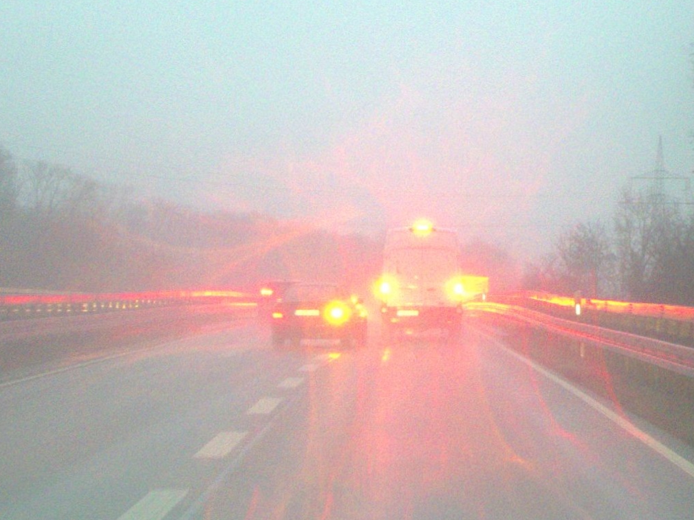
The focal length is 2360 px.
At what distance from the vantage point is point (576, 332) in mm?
41515

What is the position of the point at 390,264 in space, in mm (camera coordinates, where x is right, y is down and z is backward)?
(1033, 121, -56343)

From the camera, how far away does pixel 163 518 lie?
14.0 metres

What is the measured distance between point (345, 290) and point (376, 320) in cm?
90

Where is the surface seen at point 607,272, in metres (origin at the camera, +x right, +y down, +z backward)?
(4.60, 0.21, -41.50)

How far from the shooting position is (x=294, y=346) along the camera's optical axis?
161ft

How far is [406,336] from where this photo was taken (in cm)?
5632

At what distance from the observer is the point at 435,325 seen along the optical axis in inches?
2215

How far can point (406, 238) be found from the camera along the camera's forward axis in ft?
185

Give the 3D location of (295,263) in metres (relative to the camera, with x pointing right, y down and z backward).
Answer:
(-1.06, 0.07, -48.94)

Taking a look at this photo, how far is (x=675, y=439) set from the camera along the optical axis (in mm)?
20916

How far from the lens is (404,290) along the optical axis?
2217 inches

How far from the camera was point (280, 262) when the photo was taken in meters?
49.0
